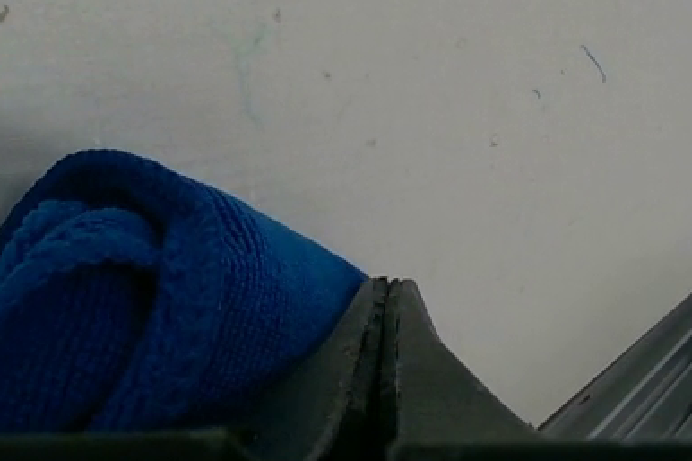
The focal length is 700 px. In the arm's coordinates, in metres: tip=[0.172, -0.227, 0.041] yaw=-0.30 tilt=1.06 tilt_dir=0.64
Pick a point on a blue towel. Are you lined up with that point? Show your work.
Blue towel: pixel (137, 302)
Going straight down, the gripper lands at: (286, 266)
Gap right in the picture ≈ -0.058 m
Gap up in the picture ≈ 0.008 m (as if seen from straight overhead; perspective puts the point's pixel below the landing spot)
Picture right, in the arm's axes = (cos(yaw), sin(yaw)) = (cos(-0.30), sin(-0.30)) = (0.955, -0.296)
Picture up, in the arm's axes = (-sin(yaw), cos(yaw)) = (0.296, 0.955)
Move = gap right × picture right + gap up × picture up = -0.058 × (0.955, -0.296) + 0.008 × (0.296, 0.955) = (-0.053, 0.025) m
Target = tip + move = (0.172, -0.227) + (-0.053, 0.025) = (0.119, -0.202) m
Distance to move = √((-0.053)² + 0.025²) = 0.059 m
Lined up (within 0.02 m)? 0.059 ≥ 0.02, so no
